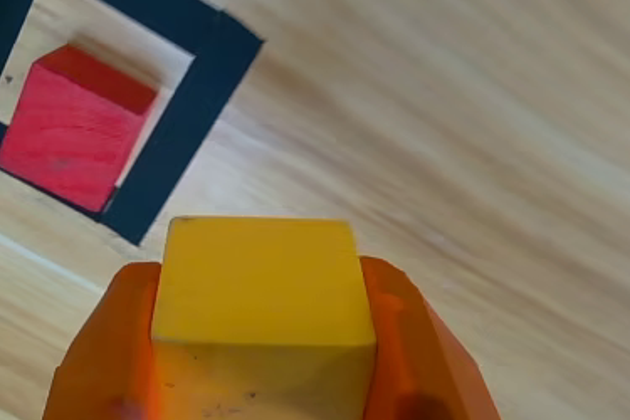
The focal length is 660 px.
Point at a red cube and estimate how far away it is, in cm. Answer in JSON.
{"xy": [81, 113], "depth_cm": 22.0}
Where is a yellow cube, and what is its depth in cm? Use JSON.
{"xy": [259, 331], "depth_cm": 12.0}
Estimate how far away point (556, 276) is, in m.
0.28
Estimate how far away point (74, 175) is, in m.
0.23
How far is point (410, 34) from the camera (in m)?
0.24
